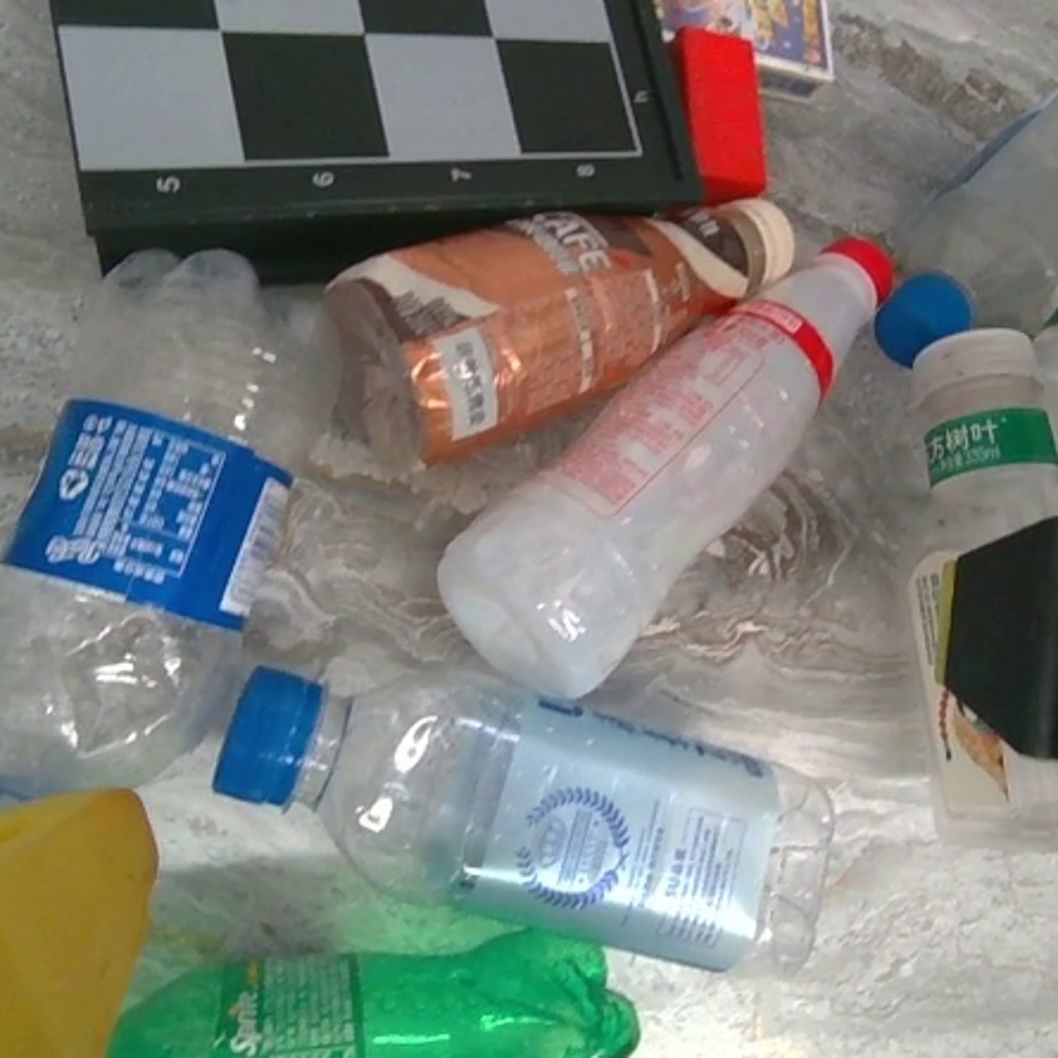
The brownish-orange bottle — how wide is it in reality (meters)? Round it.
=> 0.05 m.
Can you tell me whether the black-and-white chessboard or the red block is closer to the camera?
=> The black-and-white chessboard.
